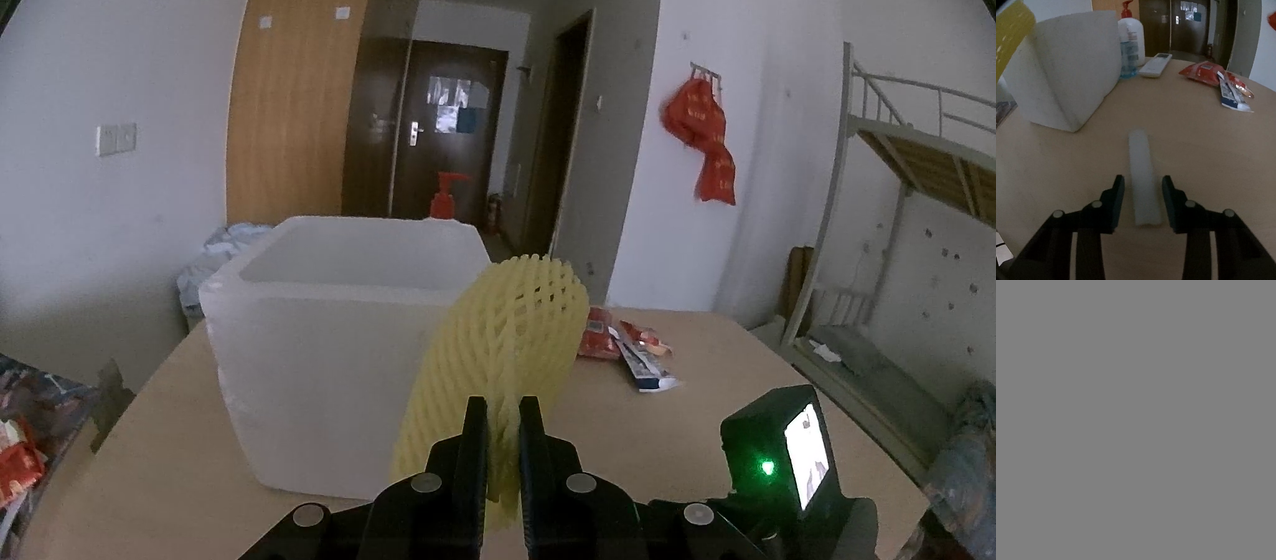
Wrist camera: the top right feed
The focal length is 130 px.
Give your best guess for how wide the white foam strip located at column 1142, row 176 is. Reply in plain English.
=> I'd put it at 1.0 in.
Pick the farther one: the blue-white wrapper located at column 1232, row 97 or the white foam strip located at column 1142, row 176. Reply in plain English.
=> The blue-white wrapper is further.
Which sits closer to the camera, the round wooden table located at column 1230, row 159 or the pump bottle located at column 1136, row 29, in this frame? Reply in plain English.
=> The nearer one is the round wooden table.
